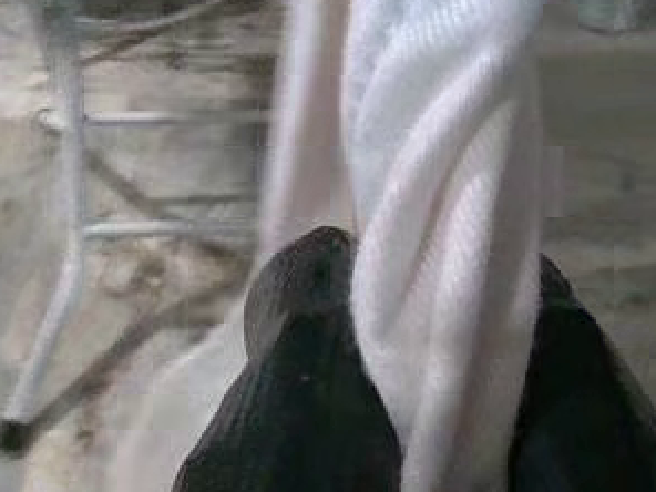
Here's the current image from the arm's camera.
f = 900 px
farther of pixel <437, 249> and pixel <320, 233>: pixel <320, 233>
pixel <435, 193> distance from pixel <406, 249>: 0.004 m
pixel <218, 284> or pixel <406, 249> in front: pixel <406, 249>
